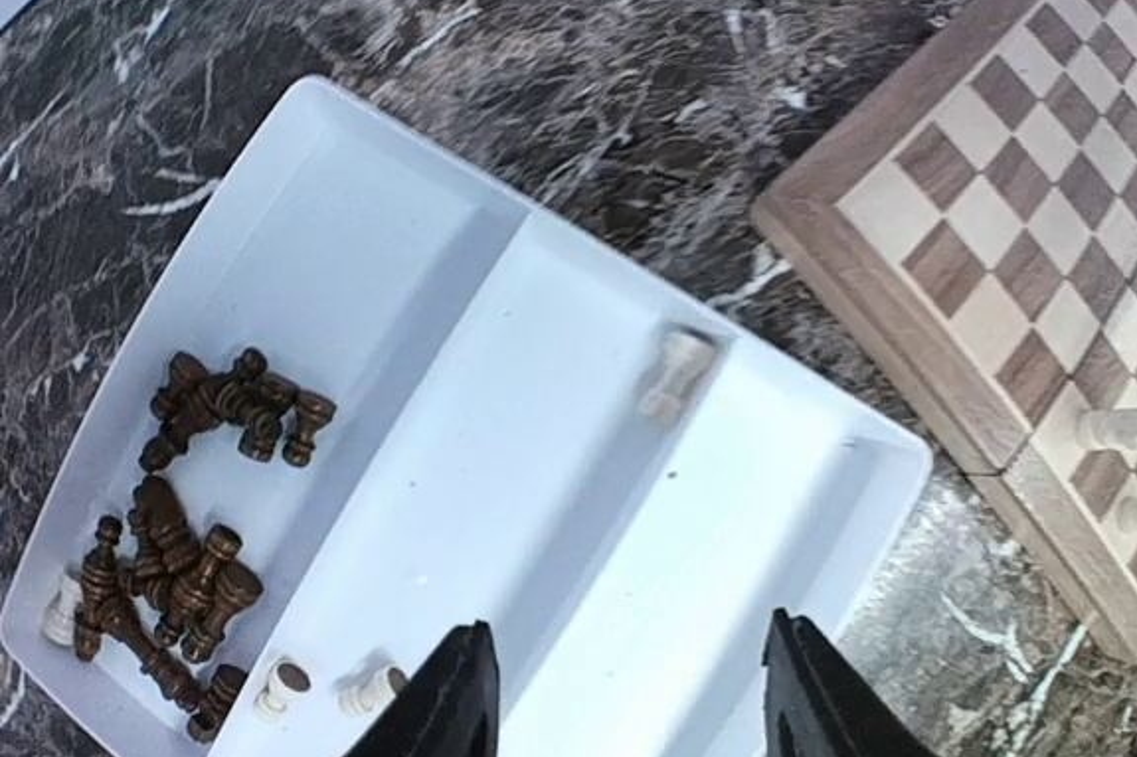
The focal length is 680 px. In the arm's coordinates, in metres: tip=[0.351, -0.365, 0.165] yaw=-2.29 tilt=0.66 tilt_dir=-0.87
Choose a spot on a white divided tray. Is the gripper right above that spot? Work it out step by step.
White divided tray: pixel (489, 479)
Spot straight below the gripper: (584, 538)
Offset right in the picture ≈ -0.035 m
Offset up in the picture ≈ 0.021 m
Picture right, in the arm's axes = (cos(yaw), sin(yaw)) = (cos(-2.29), sin(-2.29)) = (-0.659, -0.752)
Picture up, in the arm's axes = (-sin(yaw), cos(yaw)) = (0.752, -0.659)
Move = offset right * picture right + offset up * picture up = -0.035 * (-0.659, -0.752) + 0.021 * (0.752, -0.659) = (0.039, 0.012) m
Goal = tip + move = (0.351, -0.365) + (0.039, 0.012) = (0.390, -0.353) m
Distance to move = sqrt(0.039^2 + 0.012^2) = 0.041 m
Lined up (within 0.02 m)? 0.041 >= 0.02, so no
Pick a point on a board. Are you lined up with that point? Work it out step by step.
Board: pixel (1031, 222)
Spot straight below the gripper: (584, 538)
Offset right in the picture ≈ 0.186 m
Offset up in the picture ≈ 0.115 m
Picture right, in the arm's axes = (cos(yaw), sin(yaw)) = (cos(-2.29), sin(-2.29)) = (-0.659, -0.752)
Picture up, in the arm's axes = (-sin(yaw), cos(yaw)) = (0.752, -0.659)
Move = offset right * picture right + offset up * picture up = 0.186 * (-0.659, -0.752) + 0.115 * (0.752, -0.659) = (-0.036, -0.216) m
Goal = tip + move = (0.351, -0.365) + (-0.036, -0.216) = (0.315, -0.581) m
Distance to move = sqrt((-0.036)^2 + (-0.216)^2) = 0.219 m
Lined up (within 0.02 m)? 0.219 >= 0.02, so no
